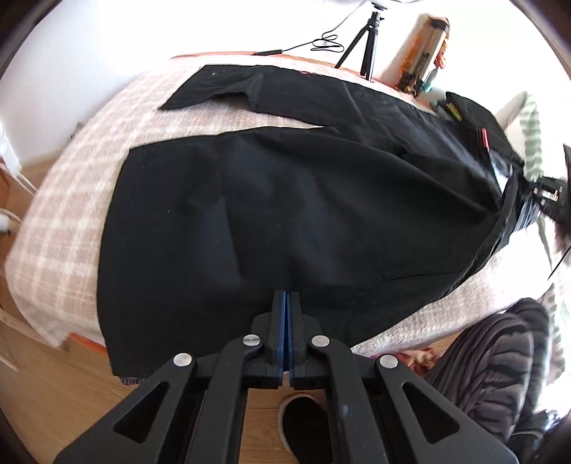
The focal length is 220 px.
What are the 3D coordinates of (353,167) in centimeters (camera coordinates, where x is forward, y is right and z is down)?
(17.7, 5.9, -6.4)

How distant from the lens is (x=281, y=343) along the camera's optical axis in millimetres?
76

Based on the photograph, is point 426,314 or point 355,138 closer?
point 426,314

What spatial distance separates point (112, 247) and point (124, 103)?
0.269 metres

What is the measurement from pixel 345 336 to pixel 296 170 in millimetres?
129

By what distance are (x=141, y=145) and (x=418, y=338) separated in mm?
296

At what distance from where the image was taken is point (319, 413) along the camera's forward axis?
1.106 ft

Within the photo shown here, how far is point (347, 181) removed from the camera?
0.175 metres

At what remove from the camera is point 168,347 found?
0.101 m

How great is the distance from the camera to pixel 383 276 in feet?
0.459

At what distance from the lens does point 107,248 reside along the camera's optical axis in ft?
0.389

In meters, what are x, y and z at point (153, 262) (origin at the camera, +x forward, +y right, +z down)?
(0.120, -0.083, 0.013)

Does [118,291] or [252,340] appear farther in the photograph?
[118,291]

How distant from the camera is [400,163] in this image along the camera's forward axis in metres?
0.180

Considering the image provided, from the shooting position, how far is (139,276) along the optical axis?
11.5 centimetres

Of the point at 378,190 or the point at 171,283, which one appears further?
the point at 378,190

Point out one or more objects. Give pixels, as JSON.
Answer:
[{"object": "wooden floor", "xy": [54, 393]}, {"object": "dark shoe", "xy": [303, 428]}, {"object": "pink-and-white checked cloth", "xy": [71, 221]}]

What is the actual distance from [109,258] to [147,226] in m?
0.038
